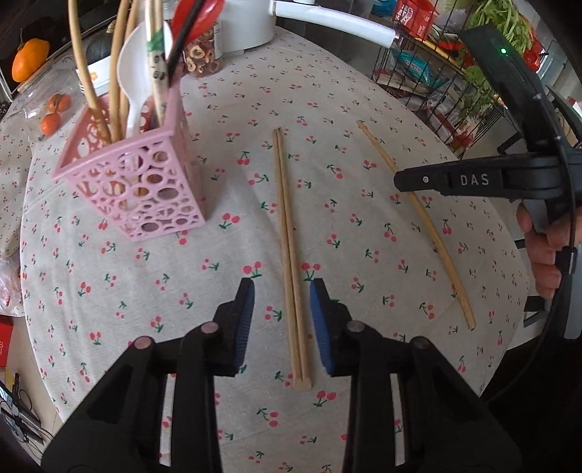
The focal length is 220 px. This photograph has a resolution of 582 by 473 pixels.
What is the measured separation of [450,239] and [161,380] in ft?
0.824

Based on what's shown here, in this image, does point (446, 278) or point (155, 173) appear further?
point (446, 278)

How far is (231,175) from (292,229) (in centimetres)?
7.4

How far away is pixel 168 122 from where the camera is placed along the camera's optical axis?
8.2 cm

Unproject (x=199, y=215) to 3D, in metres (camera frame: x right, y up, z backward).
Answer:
(-0.059, 0.009, -0.154)

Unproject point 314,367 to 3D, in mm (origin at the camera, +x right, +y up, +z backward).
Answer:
(23, -96, -132)

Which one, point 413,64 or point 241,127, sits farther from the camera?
point 413,64

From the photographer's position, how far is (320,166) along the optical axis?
0.670ft

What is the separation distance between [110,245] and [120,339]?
81mm

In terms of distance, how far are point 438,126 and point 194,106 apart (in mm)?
465

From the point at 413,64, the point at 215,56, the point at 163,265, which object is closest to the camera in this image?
the point at 163,265

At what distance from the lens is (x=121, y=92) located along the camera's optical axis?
9.7 centimetres

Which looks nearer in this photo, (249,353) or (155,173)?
(155,173)

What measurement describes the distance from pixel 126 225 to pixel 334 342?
154mm

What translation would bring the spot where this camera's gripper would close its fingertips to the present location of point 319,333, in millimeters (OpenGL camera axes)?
(17, -10, 43)

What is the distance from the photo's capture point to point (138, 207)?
12.3cm

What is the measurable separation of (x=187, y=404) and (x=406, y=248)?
0.192 m

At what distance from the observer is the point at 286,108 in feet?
0.784

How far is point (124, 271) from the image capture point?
0.481 ft

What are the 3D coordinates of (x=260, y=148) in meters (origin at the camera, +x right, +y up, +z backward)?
(-0.020, 0.077, -0.207)

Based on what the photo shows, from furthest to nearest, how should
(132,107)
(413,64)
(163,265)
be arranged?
1. (413,64)
2. (163,265)
3. (132,107)

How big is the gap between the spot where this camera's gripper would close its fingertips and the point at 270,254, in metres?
0.038

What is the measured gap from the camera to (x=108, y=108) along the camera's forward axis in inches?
4.14

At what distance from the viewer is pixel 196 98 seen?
0.235 m

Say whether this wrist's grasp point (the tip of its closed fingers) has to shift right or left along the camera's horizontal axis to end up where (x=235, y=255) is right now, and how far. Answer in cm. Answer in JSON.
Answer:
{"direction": "left", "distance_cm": 3.4}

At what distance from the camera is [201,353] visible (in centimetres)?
6.3

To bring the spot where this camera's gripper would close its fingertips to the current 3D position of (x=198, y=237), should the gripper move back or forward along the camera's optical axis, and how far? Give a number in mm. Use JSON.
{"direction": "forward", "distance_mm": 35}
